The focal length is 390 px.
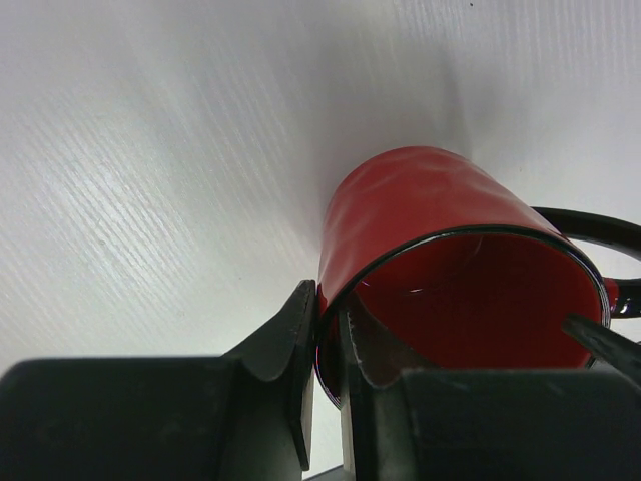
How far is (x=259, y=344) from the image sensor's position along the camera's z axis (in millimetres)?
86

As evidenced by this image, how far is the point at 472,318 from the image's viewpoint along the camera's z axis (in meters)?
0.169

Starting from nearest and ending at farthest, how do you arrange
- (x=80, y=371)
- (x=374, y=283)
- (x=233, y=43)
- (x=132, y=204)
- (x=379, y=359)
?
(x=80, y=371) → (x=379, y=359) → (x=233, y=43) → (x=132, y=204) → (x=374, y=283)

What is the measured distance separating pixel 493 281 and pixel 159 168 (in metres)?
0.154

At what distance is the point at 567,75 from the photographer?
18.2cm

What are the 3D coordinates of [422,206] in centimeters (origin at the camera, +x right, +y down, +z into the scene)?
(2.9, -1.0, 11.7)

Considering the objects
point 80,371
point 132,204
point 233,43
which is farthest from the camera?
point 132,204

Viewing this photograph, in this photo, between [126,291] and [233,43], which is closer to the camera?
[233,43]

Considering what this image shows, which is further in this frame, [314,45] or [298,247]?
[298,247]

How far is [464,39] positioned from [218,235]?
0.140m

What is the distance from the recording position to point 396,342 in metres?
0.087

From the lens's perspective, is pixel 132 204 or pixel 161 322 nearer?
pixel 132 204

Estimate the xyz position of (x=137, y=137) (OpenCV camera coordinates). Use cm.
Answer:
(-7.8, -4.3, 16.1)

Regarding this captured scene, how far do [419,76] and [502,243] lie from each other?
0.082 meters

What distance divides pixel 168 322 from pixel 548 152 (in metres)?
0.215

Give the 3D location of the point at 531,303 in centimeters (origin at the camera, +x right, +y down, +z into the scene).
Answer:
(7.8, 2.4, 14.8)

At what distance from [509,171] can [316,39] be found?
11.6cm

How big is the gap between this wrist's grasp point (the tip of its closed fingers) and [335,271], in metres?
0.030

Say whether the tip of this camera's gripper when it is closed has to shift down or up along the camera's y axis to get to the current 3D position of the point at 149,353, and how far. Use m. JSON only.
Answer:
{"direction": "down", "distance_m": 0.042}

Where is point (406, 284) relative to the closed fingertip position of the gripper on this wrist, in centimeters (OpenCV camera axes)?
(4.0, 0.3, 4.9)

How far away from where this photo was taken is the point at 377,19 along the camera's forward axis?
0.517 feet

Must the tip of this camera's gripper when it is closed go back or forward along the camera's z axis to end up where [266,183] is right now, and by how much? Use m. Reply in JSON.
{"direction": "forward", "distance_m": 0.031}

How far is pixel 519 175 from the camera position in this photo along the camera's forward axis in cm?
20.1

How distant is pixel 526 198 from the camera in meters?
0.208

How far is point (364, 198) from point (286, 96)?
0.189ft

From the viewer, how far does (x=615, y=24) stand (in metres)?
0.175

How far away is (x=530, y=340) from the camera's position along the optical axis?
143 millimetres
